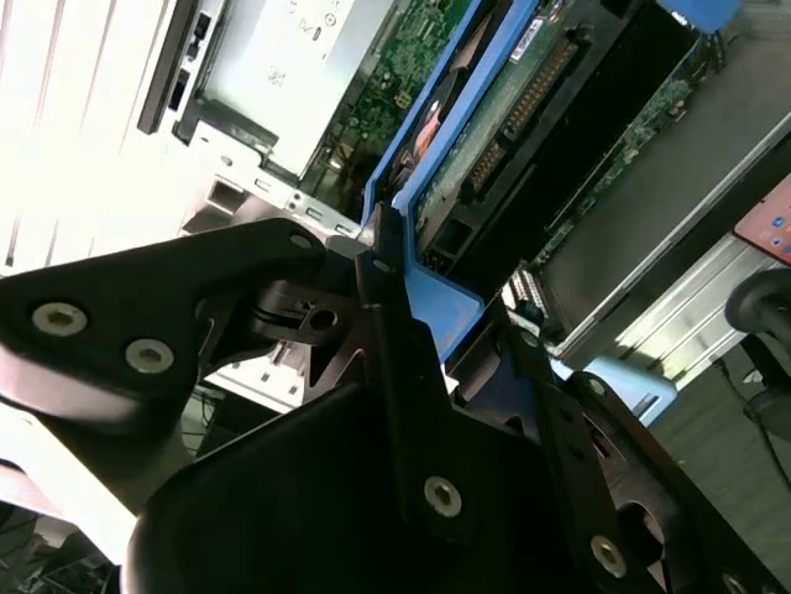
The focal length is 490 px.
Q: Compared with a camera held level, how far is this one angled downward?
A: 58°
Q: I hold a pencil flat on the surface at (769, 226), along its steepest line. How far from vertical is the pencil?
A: 89°
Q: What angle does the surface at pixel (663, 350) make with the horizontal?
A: 0°
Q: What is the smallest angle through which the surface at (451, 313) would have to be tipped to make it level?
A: 12°
